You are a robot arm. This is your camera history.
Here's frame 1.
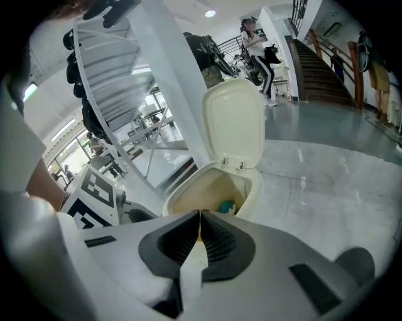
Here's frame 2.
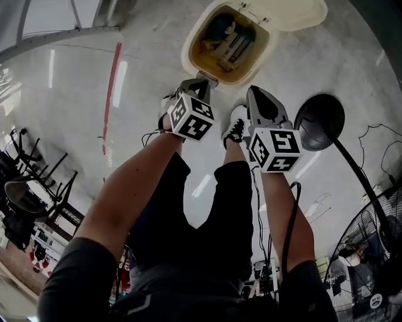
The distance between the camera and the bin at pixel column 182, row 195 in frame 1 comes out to 0.294 m.
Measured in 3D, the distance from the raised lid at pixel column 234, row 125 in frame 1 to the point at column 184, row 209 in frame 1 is 0.312 m.
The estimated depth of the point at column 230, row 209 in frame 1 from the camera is 0.408 m.
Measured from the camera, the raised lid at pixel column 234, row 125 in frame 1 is 0.244 m away.
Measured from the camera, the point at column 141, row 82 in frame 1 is 0.576 m away.
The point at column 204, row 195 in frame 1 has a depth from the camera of 0.370 m.
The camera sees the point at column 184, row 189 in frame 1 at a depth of 0.296 m.
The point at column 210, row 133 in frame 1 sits 0.304 m from the camera.
